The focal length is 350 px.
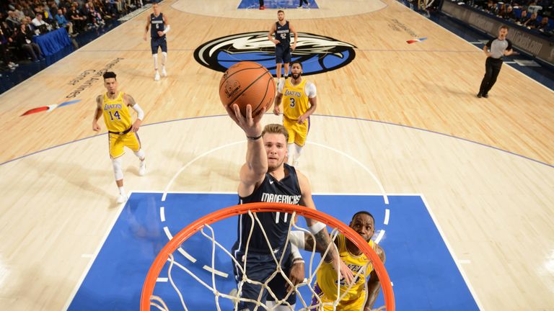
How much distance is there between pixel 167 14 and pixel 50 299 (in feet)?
53.6

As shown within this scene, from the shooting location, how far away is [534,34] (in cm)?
1172

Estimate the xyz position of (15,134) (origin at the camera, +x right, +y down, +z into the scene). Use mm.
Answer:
(-5304, -417, 7082)

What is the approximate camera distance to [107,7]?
16.8 metres

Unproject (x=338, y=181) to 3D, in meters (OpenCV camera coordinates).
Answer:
(1.02, 0.43, 5.75)

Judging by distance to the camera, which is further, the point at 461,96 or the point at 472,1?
the point at 472,1

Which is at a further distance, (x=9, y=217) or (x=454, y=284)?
(x=9, y=217)

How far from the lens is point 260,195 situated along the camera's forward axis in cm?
284

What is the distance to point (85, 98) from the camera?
865 cm

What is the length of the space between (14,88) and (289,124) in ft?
26.2

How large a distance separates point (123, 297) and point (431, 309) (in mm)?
3394

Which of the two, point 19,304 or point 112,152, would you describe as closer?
point 19,304

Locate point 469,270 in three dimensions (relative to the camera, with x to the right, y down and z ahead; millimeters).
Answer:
(2355, 1410, 4277)

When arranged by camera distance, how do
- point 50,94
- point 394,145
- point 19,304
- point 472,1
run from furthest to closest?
1. point 472,1
2. point 50,94
3. point 394,145
4. point 19,304

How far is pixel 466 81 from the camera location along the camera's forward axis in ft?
32.3

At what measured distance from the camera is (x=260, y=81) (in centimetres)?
250

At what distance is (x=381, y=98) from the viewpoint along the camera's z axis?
8773 millimetres

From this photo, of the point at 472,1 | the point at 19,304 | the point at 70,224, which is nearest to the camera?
the point at 19,304

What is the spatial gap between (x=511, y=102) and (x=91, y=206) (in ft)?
31.0

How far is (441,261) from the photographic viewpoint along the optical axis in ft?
14.3

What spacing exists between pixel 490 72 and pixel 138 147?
8.03 m

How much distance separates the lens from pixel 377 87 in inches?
373

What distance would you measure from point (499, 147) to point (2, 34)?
13.5 m
